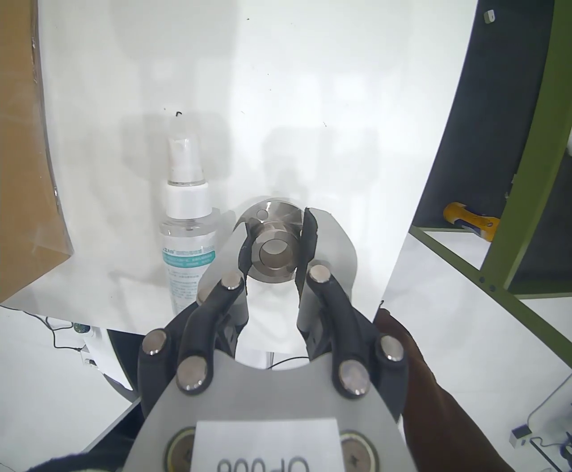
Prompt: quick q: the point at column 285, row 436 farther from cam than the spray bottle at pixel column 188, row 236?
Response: no

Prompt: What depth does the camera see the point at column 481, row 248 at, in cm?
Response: About 79.8 cm from the camera.

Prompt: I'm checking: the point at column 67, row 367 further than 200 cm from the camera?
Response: no

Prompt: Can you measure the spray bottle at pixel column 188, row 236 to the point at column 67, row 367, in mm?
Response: Best guess: 1800 mm.

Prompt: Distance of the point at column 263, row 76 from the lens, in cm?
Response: 11.9 cm from the camera.

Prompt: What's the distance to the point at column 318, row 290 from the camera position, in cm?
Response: Estimated at 8.3 cm.

